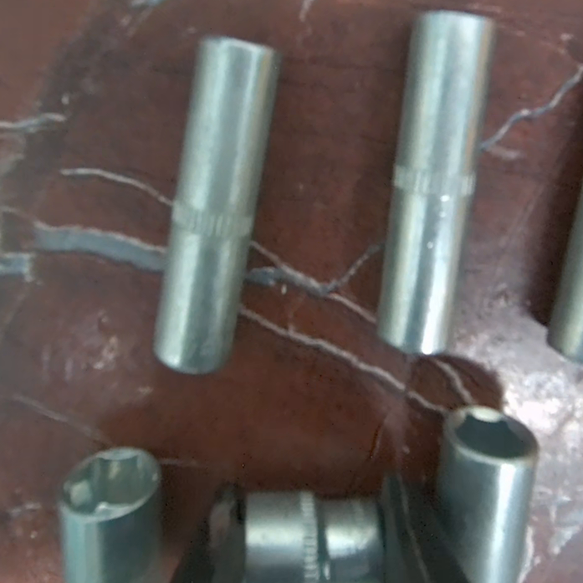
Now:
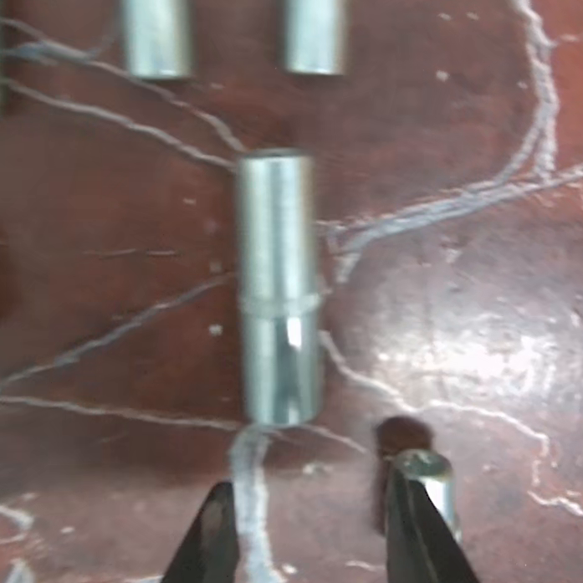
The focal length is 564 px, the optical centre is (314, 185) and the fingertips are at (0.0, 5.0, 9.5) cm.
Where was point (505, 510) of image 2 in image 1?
out of view
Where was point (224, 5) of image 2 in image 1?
[488, 254]
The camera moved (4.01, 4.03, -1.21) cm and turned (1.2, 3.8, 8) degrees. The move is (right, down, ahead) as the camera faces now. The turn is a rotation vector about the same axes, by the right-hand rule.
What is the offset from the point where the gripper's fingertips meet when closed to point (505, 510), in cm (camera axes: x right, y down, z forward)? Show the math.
In image 1: out of view, so can't triangulate
Depth ≈ 12.9 cm
Right of the camera ≈ 4.4 cm
Down from the camera ≈ 7.0 cm
From the fingertips = (right, down, depth) - fingertips = (4.4, 7.0, 12.9) - (0.0, 5.0, 9.5) = (4.4, 2.0, 3.4) cm
If I closed now, would that point be between the fingertips? no
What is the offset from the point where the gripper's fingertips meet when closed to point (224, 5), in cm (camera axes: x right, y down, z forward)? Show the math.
In image 1: (488, 254)
Lens distortion: small
Without the rotation = (488, 254) rotated by (-1.2, -3.8, -8) degrees = (457, 243)
Disparity in y = 243 - 5 = 238 px
Pixels from centre = 243 - 185 = 58 px
Depth = (focal length * move down - pixels from centre * move ahead) / disparity = (564 * 4.03 - 58 * (-1.21)) / 238 = (2272.92 - (-70.18)) / 238 = 2343.1 / 238 = 9.8 cm
Right of the camera ≈ -1.6 cm
Down from the camera ≈ -2.9 cm
From the fingertips = (right, down, depth) - fingertips = (-1.6, -2.9, 9.8) - (0.0, 5.0, 9.5) = (-1.6, -7.9, 0.3) cm
If I closed now, would that point be between the fingertips? no
